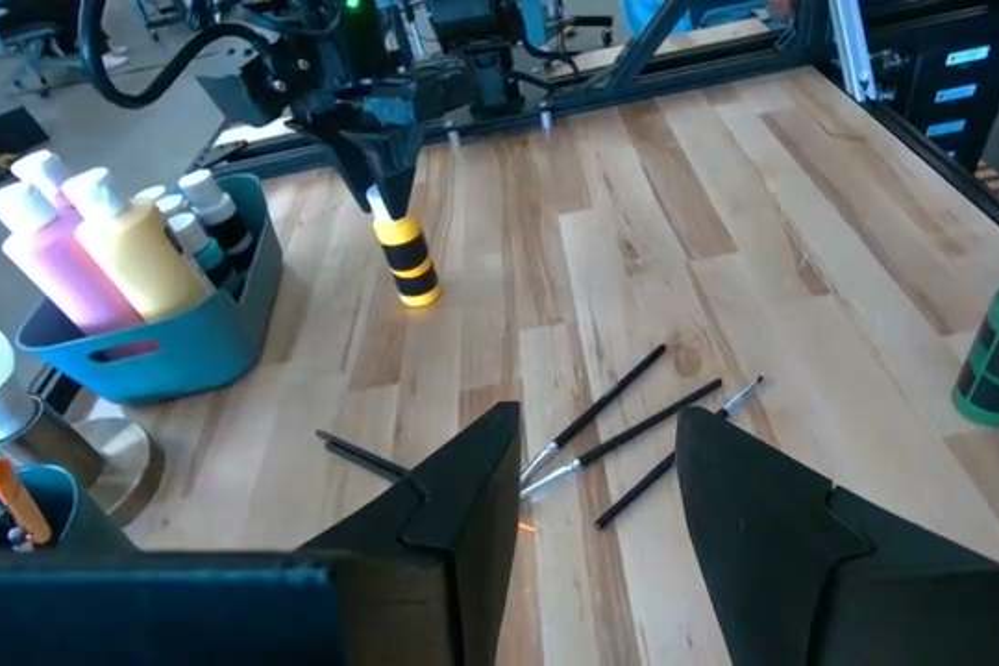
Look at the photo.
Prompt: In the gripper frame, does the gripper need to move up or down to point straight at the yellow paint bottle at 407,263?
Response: down

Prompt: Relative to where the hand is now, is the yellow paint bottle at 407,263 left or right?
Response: left

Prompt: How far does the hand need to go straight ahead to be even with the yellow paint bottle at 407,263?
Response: around 35.2cm

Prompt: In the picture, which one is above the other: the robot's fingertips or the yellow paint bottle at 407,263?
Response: the yellow paint bottle at 407,263

